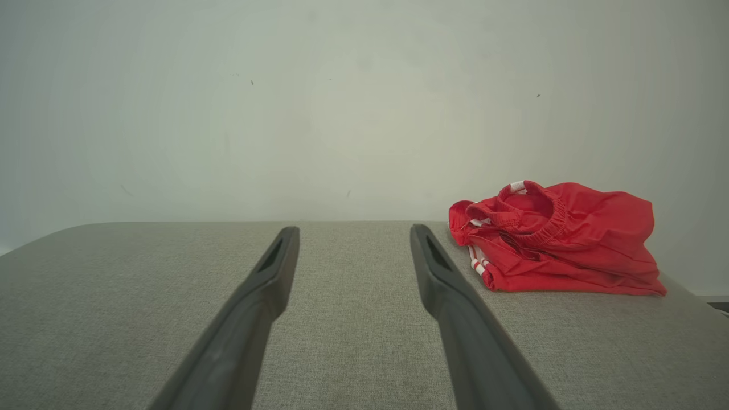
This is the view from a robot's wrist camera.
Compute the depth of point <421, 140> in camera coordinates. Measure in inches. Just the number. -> 22.1
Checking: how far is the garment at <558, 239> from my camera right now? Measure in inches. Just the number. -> 11.3
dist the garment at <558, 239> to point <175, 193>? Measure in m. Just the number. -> 0.736
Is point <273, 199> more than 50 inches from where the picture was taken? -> No
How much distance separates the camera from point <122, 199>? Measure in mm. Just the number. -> 665
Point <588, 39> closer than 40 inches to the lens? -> Yes
